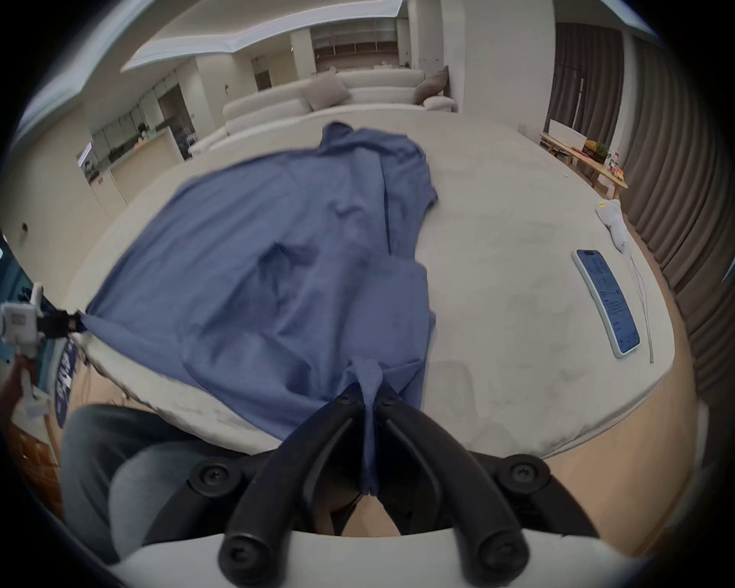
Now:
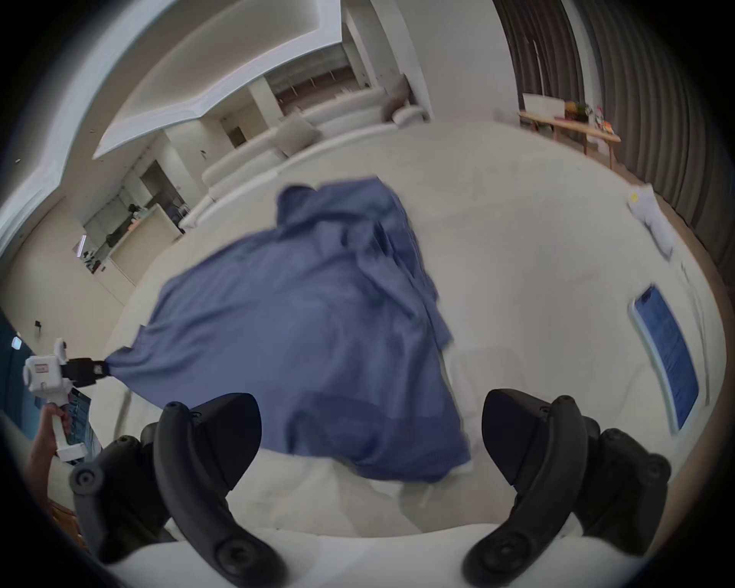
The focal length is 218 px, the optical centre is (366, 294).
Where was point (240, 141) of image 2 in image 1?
[266, 85]
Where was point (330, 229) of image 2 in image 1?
[370, 154]
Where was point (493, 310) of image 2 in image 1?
[473, 212]
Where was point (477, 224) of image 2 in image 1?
[473, 177]
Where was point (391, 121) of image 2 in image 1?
[421, 104]
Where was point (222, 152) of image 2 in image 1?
[248, 91]
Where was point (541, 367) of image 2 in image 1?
[501, 243]
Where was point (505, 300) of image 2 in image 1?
[482, 211]
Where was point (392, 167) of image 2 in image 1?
[419, 134]
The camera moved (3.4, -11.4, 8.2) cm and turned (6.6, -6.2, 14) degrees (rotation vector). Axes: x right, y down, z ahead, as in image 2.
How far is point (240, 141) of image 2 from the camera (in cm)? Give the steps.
Same point in image 1: (266, 85)
Lens distortion: too large to triangulate
Depth ≈ 524.8 cm
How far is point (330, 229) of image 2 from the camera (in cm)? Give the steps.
Same point in image 1: (370, 154)
Lens distortion: too large to triangulate
Depth ≈ 26.0 cm
